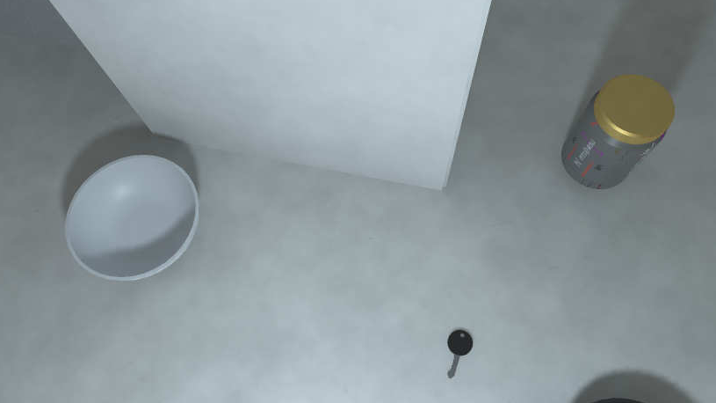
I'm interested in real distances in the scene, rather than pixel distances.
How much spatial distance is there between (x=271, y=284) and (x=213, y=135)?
0.16 meters

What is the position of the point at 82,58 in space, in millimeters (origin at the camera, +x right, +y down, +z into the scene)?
(-320, -166, 653)

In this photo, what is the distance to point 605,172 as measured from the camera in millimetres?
522

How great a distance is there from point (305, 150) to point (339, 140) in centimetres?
5.0

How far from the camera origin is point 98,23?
0.43 m

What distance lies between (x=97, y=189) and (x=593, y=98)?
47.8cm

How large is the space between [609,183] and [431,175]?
0.17m

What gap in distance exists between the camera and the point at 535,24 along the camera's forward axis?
0.64 meters

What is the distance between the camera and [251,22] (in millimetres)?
386

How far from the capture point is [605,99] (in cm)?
47.8

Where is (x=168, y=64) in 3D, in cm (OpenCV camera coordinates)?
(-15.6, -11.2, 46.3)

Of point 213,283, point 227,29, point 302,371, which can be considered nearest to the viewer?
point 227,29

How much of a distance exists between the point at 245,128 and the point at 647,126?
0.36m

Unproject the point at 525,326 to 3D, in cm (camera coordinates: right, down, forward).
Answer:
(15.4, 11.5, 51.4)

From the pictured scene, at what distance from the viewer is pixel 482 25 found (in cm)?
34.5

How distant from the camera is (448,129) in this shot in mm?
458

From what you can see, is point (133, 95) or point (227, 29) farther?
point (133, 95)

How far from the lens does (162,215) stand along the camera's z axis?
0.57 meters

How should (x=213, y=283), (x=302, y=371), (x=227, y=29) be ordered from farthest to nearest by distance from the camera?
(x=213, y=283) > (x=302, y=371) > (x=227, y=29)

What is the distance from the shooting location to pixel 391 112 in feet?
1.49

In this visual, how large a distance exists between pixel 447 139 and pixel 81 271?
0.38 meters
